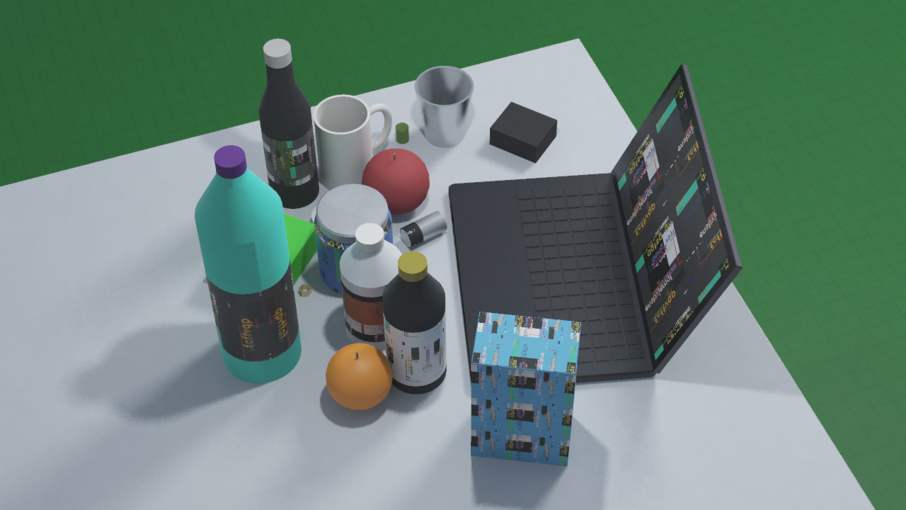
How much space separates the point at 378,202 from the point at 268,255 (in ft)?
0.69

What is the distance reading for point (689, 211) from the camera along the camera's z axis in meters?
1.68

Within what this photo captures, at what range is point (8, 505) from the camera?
1.60 metres

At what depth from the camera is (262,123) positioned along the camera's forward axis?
177.2 cm

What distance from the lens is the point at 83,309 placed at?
1.77 metres

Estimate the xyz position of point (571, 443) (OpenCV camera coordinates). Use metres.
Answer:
(0.126, 0.200, 1.643)

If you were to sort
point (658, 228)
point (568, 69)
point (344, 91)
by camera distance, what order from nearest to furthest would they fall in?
1. point (658, 228)
2. point (568, 69)
3. point (344, 91)

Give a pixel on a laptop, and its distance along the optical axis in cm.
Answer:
[606,245], 180.7 cm

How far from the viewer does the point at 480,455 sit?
5.348ft

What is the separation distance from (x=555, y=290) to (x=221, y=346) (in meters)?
0.38

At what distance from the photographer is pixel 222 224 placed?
1.51 m

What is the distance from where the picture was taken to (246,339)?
5.372ft

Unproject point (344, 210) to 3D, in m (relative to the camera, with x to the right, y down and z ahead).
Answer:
(-0.121, -0.050, 1.719)

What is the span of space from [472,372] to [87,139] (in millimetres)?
1860

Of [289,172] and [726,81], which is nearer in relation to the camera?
[289,172]

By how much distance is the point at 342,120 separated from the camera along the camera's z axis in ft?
6.14

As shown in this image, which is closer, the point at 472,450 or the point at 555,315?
the point at 472,450

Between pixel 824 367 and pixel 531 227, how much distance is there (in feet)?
3.76
